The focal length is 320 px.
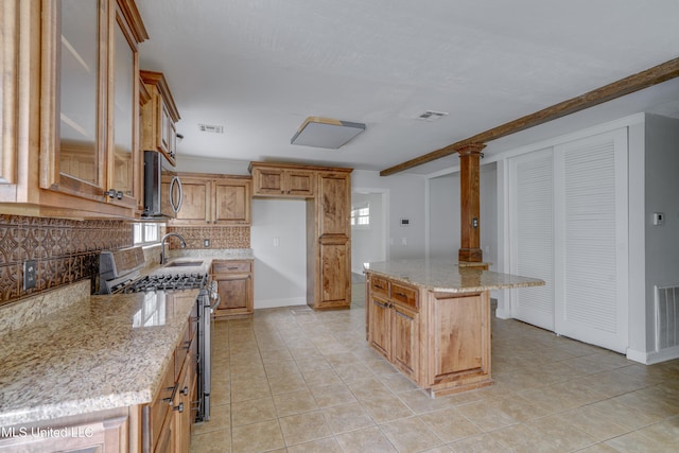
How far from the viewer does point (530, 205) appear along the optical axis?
415cm

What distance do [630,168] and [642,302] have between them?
127 centimetres

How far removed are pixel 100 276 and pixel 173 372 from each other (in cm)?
109

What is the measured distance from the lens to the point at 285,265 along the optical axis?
5.26 metres

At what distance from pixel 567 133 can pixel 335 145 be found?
102 inches

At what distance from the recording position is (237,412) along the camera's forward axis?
221 centimetres

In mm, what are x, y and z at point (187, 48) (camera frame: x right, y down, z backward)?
(-907, -1062, -1924)

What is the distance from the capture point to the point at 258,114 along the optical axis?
299 centimetres

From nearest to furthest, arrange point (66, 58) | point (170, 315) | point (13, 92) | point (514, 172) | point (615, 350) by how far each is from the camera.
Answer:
point (13, 92), point (66, 58), point (170, 315), point (615, 350), point (514, 172)

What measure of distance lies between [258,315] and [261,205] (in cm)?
168

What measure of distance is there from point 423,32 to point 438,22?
3.9 inches

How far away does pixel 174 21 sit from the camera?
1689 millimetres

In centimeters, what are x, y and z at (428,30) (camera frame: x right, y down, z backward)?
(48, -107, -176)

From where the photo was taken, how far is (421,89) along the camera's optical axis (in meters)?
2.49

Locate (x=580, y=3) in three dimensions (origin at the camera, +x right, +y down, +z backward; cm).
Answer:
(117, -108, -156)

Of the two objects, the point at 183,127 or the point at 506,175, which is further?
the point at 506,175

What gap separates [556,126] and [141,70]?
3785 mm

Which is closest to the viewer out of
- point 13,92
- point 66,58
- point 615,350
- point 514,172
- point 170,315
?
point 13,92

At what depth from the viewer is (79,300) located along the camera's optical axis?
1.67 metres

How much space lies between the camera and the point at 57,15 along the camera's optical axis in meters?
0.85

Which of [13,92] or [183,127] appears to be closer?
[13,92]

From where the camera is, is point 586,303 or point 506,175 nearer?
point 586,303

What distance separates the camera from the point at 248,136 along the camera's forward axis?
3.66m
